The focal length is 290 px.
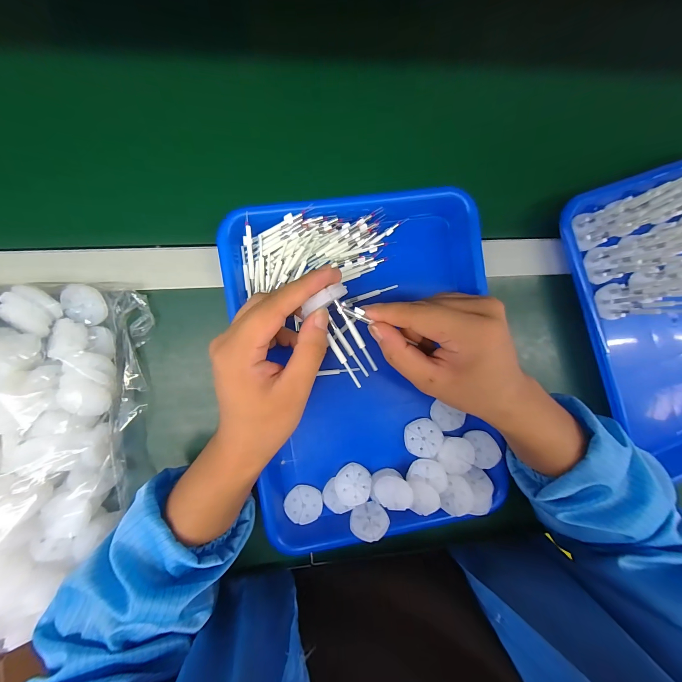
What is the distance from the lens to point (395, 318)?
0.697 ft

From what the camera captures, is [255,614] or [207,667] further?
[255,614]

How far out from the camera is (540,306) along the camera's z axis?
0.328 metres

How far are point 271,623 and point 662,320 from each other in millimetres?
509

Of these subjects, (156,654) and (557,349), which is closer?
(156,654)

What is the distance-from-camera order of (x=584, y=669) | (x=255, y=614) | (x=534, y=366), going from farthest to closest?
(x=534, y=366) → (x=255, y=614) → (x=584, y=669)

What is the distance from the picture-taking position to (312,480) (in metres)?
0.309

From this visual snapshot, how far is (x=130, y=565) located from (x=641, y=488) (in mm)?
402

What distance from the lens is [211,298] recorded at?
0.319m

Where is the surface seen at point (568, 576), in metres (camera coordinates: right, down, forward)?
(0.202, 0.209, 0.260)

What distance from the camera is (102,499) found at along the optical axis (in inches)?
10.64

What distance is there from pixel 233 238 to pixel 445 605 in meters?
0.376

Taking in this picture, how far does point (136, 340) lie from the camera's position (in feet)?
0.928

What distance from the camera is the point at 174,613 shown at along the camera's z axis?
0.672ft

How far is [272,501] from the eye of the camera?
0.286 meters

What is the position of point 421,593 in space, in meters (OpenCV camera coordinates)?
(0.074, 0.232, 0.268)

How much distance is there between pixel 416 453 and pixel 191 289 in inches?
11.49

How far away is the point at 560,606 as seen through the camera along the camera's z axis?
23.8cm

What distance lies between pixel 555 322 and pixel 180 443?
0.431m

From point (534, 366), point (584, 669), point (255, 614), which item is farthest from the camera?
point (534, 366)

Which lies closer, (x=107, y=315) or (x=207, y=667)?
(x=207, y=667)

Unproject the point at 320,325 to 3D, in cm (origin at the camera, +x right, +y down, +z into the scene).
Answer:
(-1.4, -1.1, 20.5)

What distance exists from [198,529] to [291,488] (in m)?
0.097
